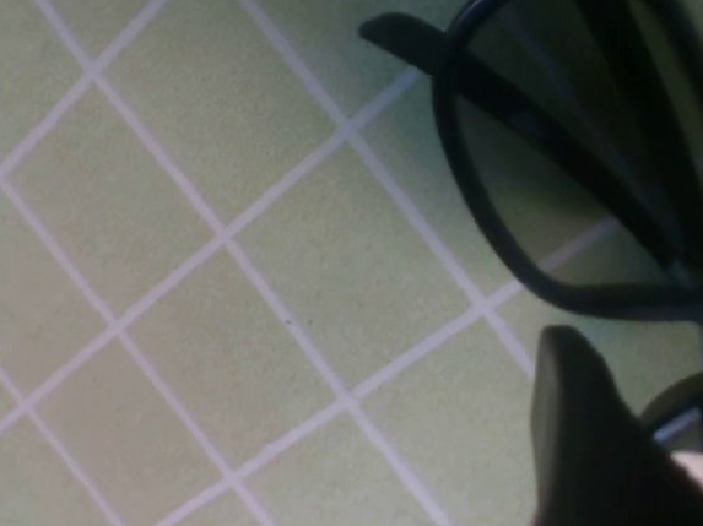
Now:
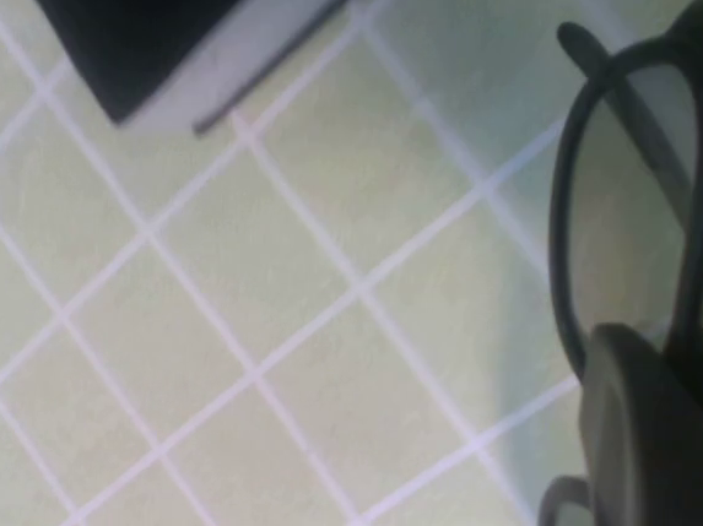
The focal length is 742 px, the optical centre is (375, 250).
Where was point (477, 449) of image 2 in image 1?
[486, 312]
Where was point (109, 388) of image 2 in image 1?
[57, 258]
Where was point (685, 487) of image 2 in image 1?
on the gripper
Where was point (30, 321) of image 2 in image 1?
out of view
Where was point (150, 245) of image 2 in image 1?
[97, 86]
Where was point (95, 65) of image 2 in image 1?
out of view
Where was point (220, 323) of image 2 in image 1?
[183, 177]
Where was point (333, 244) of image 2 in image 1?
[315, 78]
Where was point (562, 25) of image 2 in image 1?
out of view
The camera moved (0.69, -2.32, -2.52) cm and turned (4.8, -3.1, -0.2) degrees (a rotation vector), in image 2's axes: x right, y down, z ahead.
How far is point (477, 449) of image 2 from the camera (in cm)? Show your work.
Same point in image 1: (486, 312)
Lens distortion: small
Corrected for the turn = (486, 312) rotated by (-4.8, 3.1, 0.2) degrees = (529, 377)
Disparity in y = 377 - 449 = -72 px
Pixels from centre = 377 - 250 = 127 px
Depth = (focal length × move down - pixels from centre × move ahead) / disparity = (742 × (-2.32) - 127 × (-2.52)) / (-72) = (-1721.44 - (-320.04)) / (-72) = -1401.4 / (-72) = 19.5 cm
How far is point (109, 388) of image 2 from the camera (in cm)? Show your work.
Same point in image 1: (57, 258)
Lens distortion: small
Corrected for the turn = (57, 258) rotated by (-4.8, 3.1, 0.2) degrees = (102, 319)
Disparity in y = 319 - 388 = -69 px
Pixels from centre = 319 - 250 = 69 px
Depth = (focal length × move down - pixels from centre × move ahead) / disparity = (742 × (-2.32) - 69 × (-2.52)) / (-69) = (-1721.44 - (-173.88)) / (-69) = -1547.56 / (-69) = 22.4 cm
